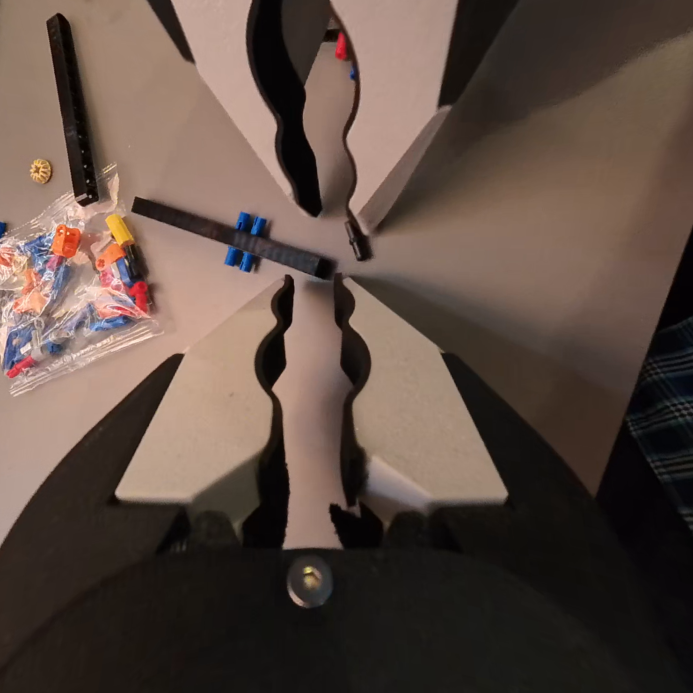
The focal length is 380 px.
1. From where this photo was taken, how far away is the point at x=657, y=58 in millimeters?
123 mm.
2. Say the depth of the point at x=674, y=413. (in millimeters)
170 mm.
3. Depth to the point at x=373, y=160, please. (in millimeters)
100 mm.
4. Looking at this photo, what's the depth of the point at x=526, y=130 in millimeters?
133 mm.
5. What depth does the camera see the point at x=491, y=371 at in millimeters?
143 mm.
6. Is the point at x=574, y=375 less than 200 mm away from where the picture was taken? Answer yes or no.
Yes.
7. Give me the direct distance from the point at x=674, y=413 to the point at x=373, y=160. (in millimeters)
163 mm.
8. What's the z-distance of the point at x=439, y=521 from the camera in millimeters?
65 mm.
